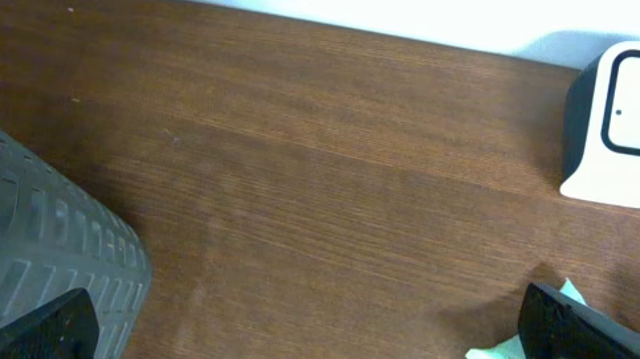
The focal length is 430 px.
Measured left/right from the fingertips, the grey basket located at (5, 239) sits 5.1 inches left.
Ignoring sideways offset, the grey basket is ahead of the fingertips along the approach axis by 3.1 inches.
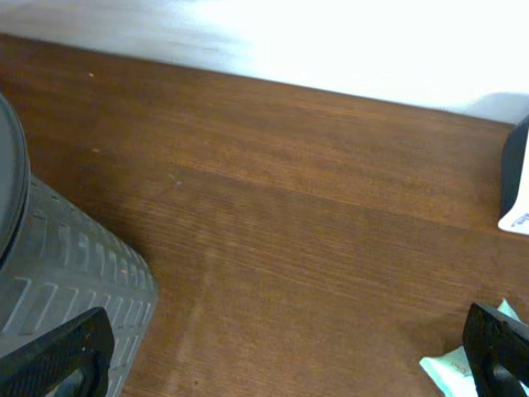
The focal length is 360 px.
Measured left/right from the fingertips, the grey basket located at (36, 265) sits 5.1 inches left.
Ignoring sideways offset, the grey basket is ahead of the fingertips along the approach axis by 3.1 inches.
